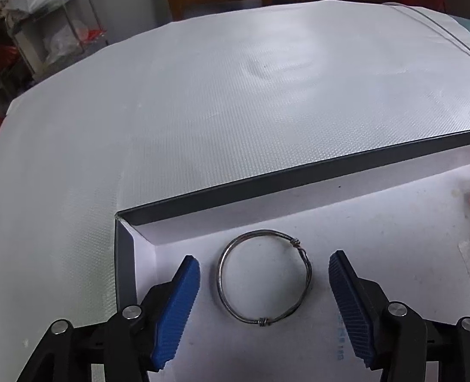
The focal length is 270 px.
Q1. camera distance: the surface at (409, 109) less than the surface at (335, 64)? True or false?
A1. true

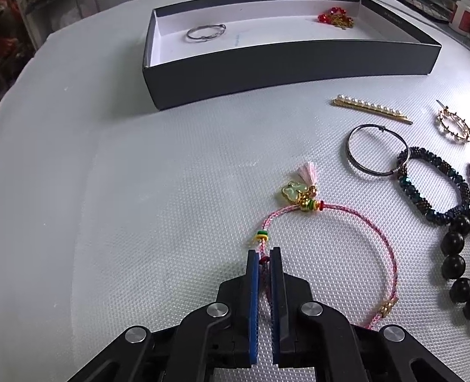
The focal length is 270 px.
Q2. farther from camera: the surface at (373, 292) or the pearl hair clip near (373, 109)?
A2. the pearl hair clip near (373, 109)

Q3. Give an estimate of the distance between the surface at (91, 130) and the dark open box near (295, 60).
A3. 181 millimeters

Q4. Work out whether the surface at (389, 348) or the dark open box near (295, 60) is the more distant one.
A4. the dark open box near (295, 60)

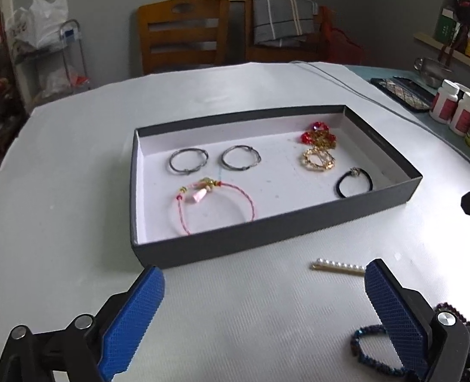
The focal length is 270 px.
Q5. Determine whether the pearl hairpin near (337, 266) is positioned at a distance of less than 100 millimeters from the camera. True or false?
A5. false

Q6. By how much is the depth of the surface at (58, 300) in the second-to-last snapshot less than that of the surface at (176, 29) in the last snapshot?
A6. 901 millimeters

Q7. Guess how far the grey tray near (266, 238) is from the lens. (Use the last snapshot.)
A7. 223 millimeters

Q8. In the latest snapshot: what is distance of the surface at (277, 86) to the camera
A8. 495 millimeters

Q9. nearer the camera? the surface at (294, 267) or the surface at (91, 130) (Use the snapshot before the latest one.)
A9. the surface at (294, 267)

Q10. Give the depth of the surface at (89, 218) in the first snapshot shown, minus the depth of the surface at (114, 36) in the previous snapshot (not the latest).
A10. -161 millimeters

